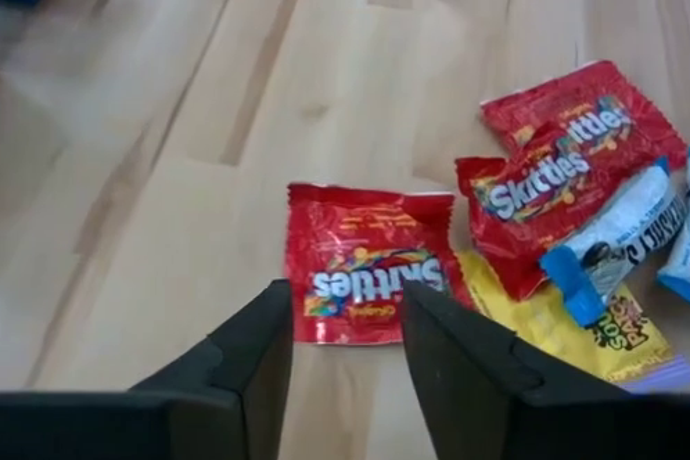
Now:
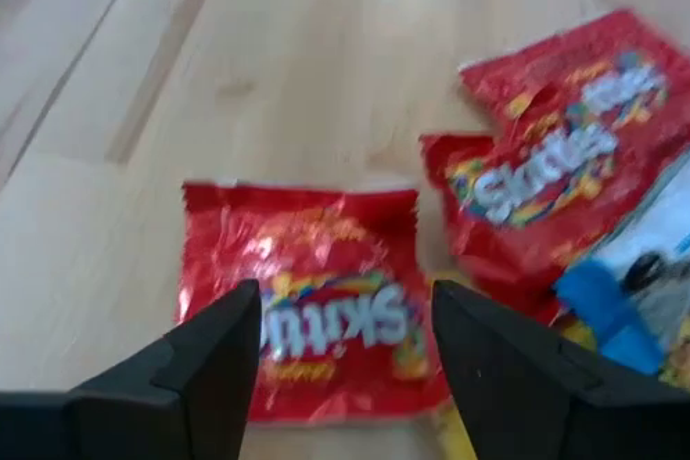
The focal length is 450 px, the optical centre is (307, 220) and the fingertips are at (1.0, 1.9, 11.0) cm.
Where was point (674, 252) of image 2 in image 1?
[616, 242]
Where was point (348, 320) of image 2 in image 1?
[405, 278]
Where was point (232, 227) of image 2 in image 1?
[324, 215]
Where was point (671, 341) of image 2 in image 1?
[611, 298]
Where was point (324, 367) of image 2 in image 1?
[389, 308]
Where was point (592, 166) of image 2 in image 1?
[571, 182]
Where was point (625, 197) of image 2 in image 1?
[592, 204]
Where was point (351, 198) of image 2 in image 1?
[407, 198]
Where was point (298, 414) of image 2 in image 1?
[370, 338]
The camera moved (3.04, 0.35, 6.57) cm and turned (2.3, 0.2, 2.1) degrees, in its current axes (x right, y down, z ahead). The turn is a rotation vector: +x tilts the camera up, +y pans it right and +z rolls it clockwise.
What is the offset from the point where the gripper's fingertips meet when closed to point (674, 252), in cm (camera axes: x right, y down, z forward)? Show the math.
In image 1: (616, 242)
Lens distortion: small
With the camera's turn undone = (616, 242) rotated by (-2.3, -0.2, -2.1) degrees = (615, 249)
Disparity in x = 615 − 674 = -59 px
Pixels from centre = 615 − 307 = 308 px
Depth = (focal length × move right − pixels from centre × move ahead) / disparity = (450 × 3.04 − 308 × 6.57) / (-59) = (1368 − 2023.56) / (-59) = -655.56 / (-59) = 11.1 cm
Right of the camera = (x − centre x) × depth / focal length = (674 − 307) × 11.1 / 450 = 9.1 cm
Down from the camera = (y − centre y) × depth / focal length = (252 − 220) × 11.1 / 450 = 0.8 cm
From the fingertips = (right, down, depth) − fingertips = (9.1, 0.8, 11.1) − (1.0, 1.9, 11.0) = (8.1, -1.1, 0.1) cm
Between the fingers? no
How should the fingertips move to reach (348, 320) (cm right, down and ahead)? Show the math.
In image 1: (405, 278)
Lens distortion: small
With the camera's turn undone = (405, 278) rotated by (-2.3, -0.2, -2.1) degrees = (406, 293)
Disparity in x = 406 − 348 = 58 px
Pixels from centre = 406 − 307 = 99 px
Depth = (focal length × move right − pixels from centre × move ahead) / disparity = (450 × 3.04 − 99 × 6.57) / 58 = (1368 − 650.43) / 58 = 717.57 / 58 = 12.4 cm
Right of the camera = (x − centre x) × depth / focal length = (348 − 307) × 12.4 / 450 = 1.1 cm
Down from the camera = (y − centre y) × depth / focal length = (320 − 220) × 12.4 / 450 = 2.8 cm
From the fingertips = (right, down, depth) − fingertips = (1.1, 2.8, 12.4) − (1.0, 1.9, 11.0) = (0.1, 0.9, 1.4) cm
Between the fingers? maybe
